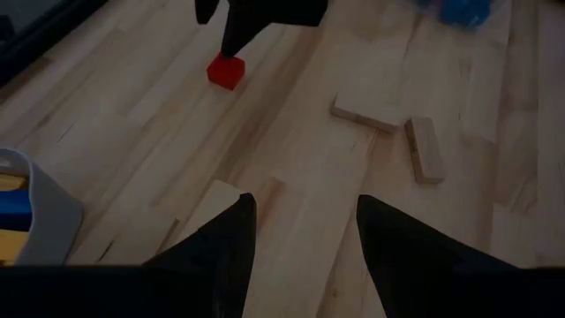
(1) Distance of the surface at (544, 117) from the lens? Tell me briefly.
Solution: The z-distance from the camera to the surface at (544, 117) is 36.2 centimetres.
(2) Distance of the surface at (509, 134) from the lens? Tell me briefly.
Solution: The z-distance from the camera to the surface at (509, 134) is 34.4 centimetres.
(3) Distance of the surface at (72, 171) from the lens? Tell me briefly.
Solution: The z-distance from the camera to the surface at (72, 171) is 26.9 centimetres.
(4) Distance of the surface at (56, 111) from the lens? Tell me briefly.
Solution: The z-distance from the camera to the surface at (56, 111) is 29.5 centimetres.
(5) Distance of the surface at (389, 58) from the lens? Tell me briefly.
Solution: The z-distance from the camera to the surface at (389, 58) is 37.9 centimetres.
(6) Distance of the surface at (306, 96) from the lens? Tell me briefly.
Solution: The z-distance from the camera to the surface at (306, 96) is 33.7 centimetres.
